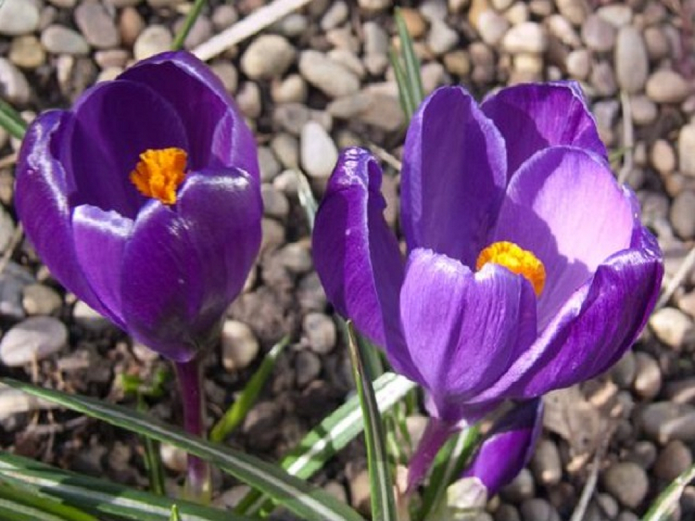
What depth would a depth sensor at the camera report for the purple crocus flower @ (491, 250)?
11.5 inches
What's the distance from my viewpoint to the purple petal @ (361, 254)?
10.7 inches
Find the distance between the flower center @ (515, 262) and the camera.
11.3 inches
Edge to edge, how wide is the purple crocus flower @ (491, 250)?
2.3 inches
How far into the scene is the green leaf @ (332, 436), counting from the camera?
13.0 inches
